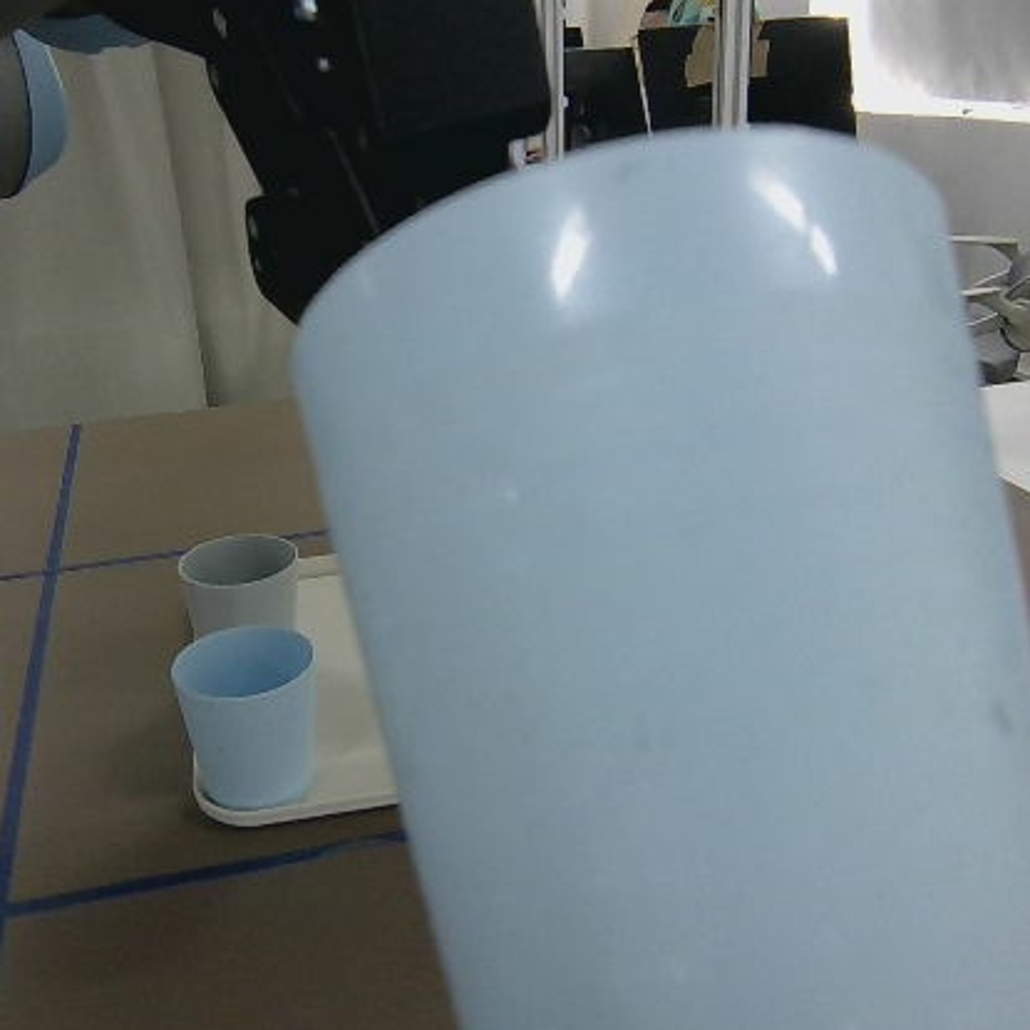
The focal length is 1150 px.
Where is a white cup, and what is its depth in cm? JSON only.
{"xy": [641, 408], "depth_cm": 14.3}
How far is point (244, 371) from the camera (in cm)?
190.7
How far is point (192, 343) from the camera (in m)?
1.85
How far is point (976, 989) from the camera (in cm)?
14.1
